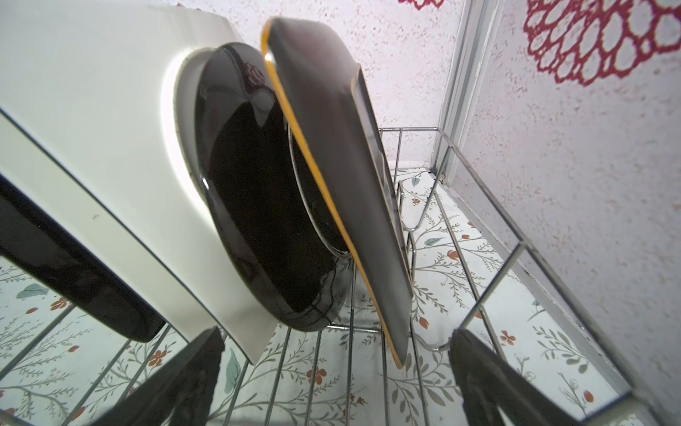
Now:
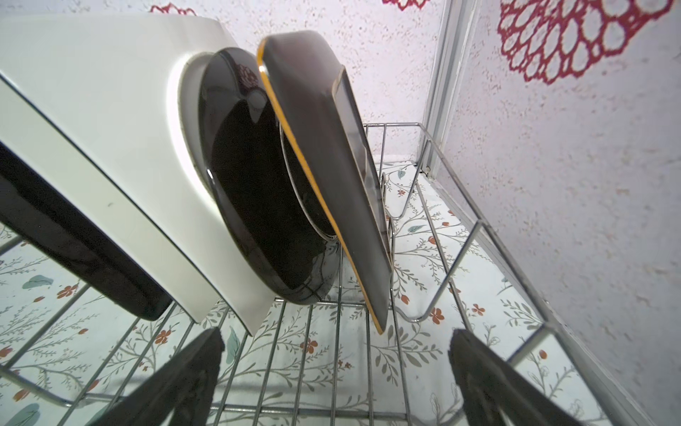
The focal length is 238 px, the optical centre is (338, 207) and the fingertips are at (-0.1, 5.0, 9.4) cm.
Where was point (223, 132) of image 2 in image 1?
[223, 137]
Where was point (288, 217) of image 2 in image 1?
[295, 231]
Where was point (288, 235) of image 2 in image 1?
[293, 251]
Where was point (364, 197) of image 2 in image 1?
[383, 206]
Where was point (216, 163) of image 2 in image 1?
[215, 171]
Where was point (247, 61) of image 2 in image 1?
[256, 59]
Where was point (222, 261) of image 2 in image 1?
[218, 282]
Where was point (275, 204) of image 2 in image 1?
[281, 217]
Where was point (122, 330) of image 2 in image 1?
[115, 349]
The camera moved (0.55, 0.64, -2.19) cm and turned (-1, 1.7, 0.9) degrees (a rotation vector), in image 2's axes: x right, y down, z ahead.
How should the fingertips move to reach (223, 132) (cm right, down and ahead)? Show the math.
Same point in image 1: (223, 137)
Lens distortion: small
With the camera's turn undone = (223, 137) rotated by (1, -1.7, -0.9) degrees = (212, 133)
Disparity in x = 212 - 223 = -11 px
Pixels from centre = 212 - 338 = -126 px
Depth = (focal length · move right - pixels from centre · move ahead) / disparity = (238 · 0.55 - (-126) · (-2.19)) / (-11) = (130.9 - 275.94) / (-11) = -145.04 / (-11) = 13.2 cm
Right of the camera ≈ -6.4 cm
Down from the camera ≈ -3.9 cm
Offset = (right, down, depth) - fingertips = (-6.4, -3.9, 13.2) - (-0.1, 5.0, 9.4) = (-6.3, -8.9, 3.8) cm
Between the fingers? no
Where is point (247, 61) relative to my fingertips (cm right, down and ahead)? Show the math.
Same point in image 1: (256, 59)
Lens distortion: small
With the camera's turn undone = (256, 59) rotated by (1, -1.7, -0.9) degrees = (245, 53)
Disparity in y = 53 - 61 = -8 px, too small to triangulate
Depth ≈ 18.7 cm
Right of the camera ≈ -7.1 cm
Down from the camera ≈ -10.8 cm
Offset = (right, down, depth) - fingertips = (-7.1, -10.8, 18.7) - (-0.1, 5.0, 9.4) = (-7.0, -15.8, 9.3) cm
Between the fingers? no
